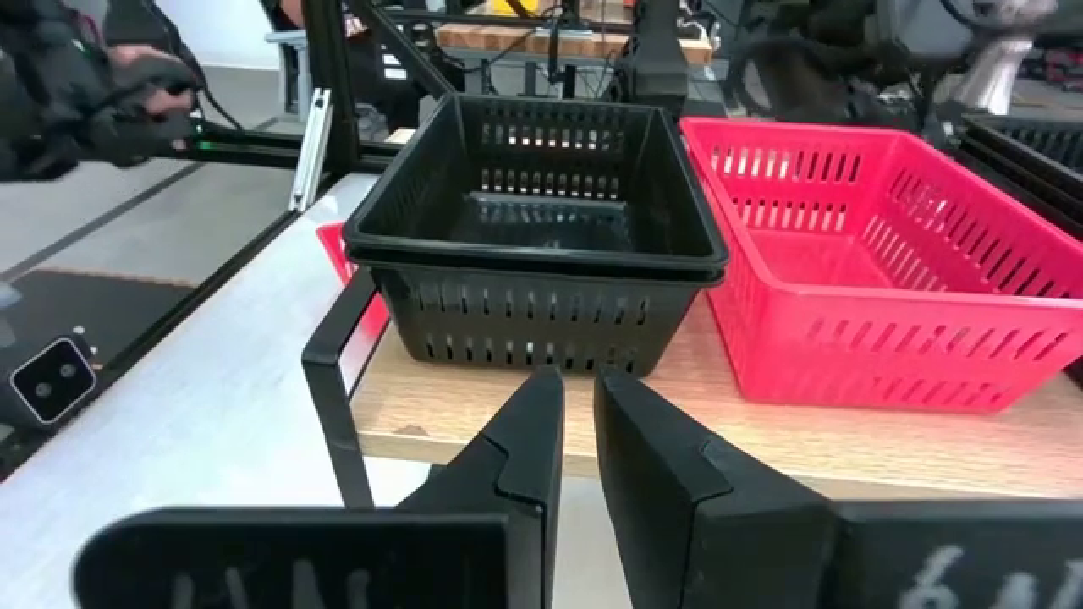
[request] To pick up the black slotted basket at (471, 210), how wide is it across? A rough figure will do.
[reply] 4 in or so.
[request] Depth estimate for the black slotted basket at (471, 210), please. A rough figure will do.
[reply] That's 11 in.
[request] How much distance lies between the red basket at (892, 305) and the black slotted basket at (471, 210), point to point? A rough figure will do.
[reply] I get 8 in.
